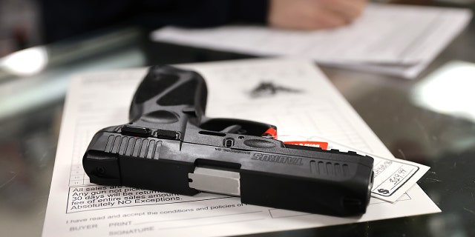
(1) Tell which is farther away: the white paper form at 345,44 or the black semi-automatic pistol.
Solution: The white paper form.
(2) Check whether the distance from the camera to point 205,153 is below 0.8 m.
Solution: Yes.
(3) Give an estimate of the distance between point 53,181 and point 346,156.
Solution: Approximately 0.181 m.
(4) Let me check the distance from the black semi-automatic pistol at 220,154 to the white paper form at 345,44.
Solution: Approximately 0.258 m.
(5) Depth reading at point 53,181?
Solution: Approximately 0.451 m.
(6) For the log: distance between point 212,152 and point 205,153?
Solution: Approximately 0.004 m.
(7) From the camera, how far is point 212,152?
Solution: Approximately 0.422 m.
